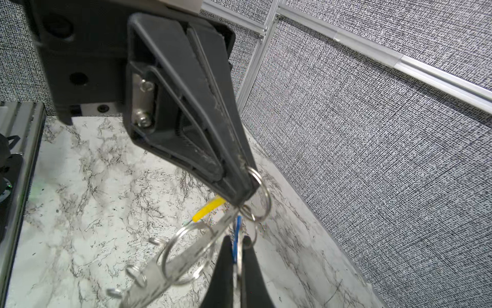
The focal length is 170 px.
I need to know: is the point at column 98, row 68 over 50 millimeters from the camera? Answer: yep
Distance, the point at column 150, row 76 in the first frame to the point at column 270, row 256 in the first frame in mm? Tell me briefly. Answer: About 488 millimeters.
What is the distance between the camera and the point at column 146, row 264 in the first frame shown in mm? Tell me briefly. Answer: Roughly 339 millimeters.
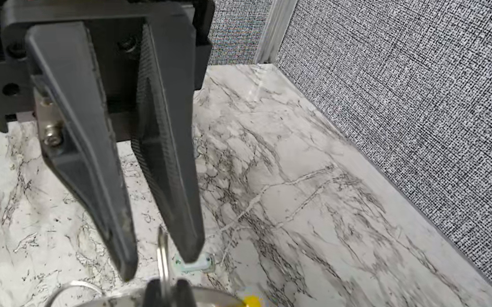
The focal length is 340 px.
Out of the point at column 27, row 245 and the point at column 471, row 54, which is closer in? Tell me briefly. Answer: The point at column 27, row 245 is in front.
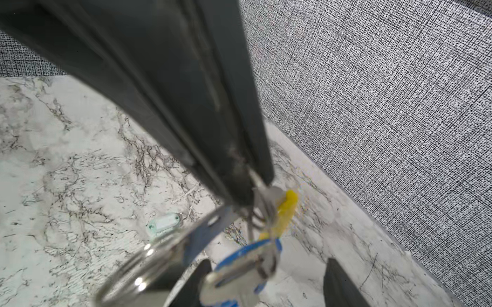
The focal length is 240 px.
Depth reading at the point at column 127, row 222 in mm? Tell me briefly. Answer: The point at column 127, row 222 sits about 393 millimeters away.
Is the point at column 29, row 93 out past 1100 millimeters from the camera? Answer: nope
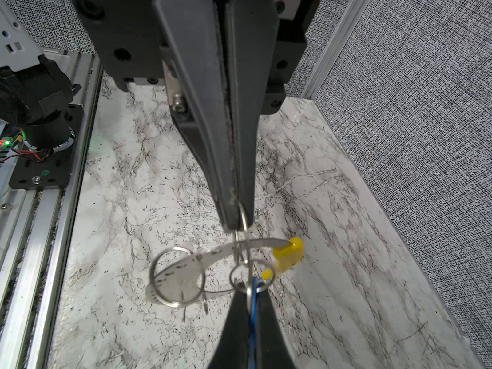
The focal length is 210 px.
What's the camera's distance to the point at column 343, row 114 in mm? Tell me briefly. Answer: It's 727 millimeters away.
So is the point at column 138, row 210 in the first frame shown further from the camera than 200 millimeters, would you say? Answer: yep
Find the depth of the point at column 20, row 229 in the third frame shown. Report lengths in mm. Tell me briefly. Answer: The depth is 348 millimeters.
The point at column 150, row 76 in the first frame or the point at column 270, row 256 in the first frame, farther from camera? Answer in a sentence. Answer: That would be the point at column 270, row 256 in the first frame.
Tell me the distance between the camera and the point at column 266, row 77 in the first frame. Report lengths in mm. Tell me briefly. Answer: Estimated at 793 millimeters.
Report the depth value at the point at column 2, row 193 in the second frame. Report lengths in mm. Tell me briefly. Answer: Around 410 millimeters.
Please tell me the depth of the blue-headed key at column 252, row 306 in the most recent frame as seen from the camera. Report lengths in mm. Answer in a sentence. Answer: The camera is 79 millimeters from the blue-headed key at column 252, row 306 in the most recent frame.
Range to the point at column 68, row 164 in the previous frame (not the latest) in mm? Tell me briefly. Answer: About 432 millimeters from the camera.
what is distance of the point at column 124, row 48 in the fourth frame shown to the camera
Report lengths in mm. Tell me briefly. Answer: Estimated at 90 millimeters.
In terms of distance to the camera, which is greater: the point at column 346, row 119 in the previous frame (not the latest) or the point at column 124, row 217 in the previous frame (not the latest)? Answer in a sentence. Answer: The point at column 346, row 119 in the previous frame (not the latest) is further away.
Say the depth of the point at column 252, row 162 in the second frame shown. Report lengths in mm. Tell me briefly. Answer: 616 millimeters, roughly.
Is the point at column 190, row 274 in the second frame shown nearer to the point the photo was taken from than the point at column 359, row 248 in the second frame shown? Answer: yep
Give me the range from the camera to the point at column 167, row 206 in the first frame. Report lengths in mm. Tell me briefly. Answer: It's about 442 millimeters away.
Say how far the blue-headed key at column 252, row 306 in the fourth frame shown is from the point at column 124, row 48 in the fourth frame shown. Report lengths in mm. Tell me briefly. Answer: I get 114 millimeters.
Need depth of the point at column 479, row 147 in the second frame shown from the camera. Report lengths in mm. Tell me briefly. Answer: Approximately 622 millimeters.
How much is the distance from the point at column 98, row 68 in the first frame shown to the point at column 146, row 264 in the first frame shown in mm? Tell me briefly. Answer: Roughly 379 millimeters in a straight line.
